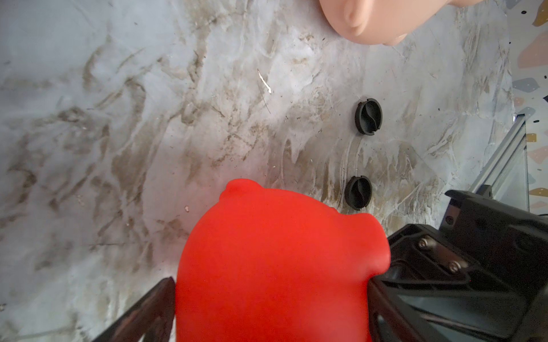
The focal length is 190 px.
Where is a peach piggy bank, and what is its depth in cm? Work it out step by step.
Position in the image: (280, 261)
Endpoints: (180, 260), (390, 260)
Apparent size = 390 - 180 = 210 px
Actual size ~ 9.0 cm
Distance from the camera = focal length * actual size / apparent size = 190 * 9.0 / 210 = 8.1 cm
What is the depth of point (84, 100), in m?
0.111
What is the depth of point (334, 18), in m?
0.150
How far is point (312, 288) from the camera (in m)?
0.076
